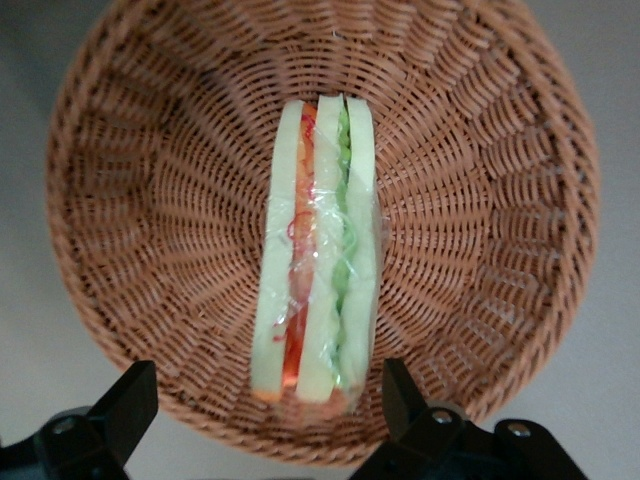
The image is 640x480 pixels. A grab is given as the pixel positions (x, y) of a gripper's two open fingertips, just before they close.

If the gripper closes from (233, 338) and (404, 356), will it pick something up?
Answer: Yes

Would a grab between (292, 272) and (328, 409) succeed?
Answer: No

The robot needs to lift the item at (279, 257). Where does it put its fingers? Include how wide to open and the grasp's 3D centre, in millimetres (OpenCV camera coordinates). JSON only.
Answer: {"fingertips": [[246, 235], [401, 234]], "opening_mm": 72, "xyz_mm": [0, -5, 177]}

